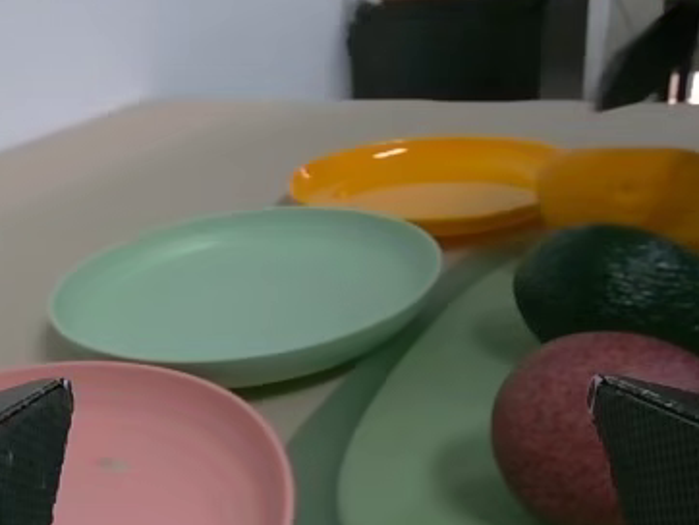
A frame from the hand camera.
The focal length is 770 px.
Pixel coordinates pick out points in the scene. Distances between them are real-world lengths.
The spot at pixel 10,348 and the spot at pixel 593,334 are 270 millimetres apart.
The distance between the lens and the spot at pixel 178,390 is 274 millimetres.
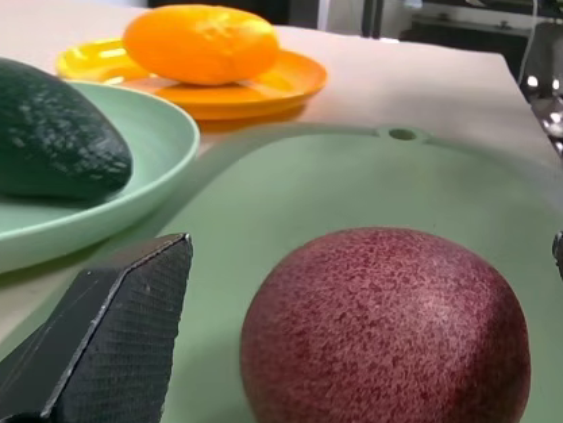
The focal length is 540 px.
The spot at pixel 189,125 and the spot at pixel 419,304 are 189 millimetres apart.
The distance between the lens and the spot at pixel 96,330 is 67 millimetres.
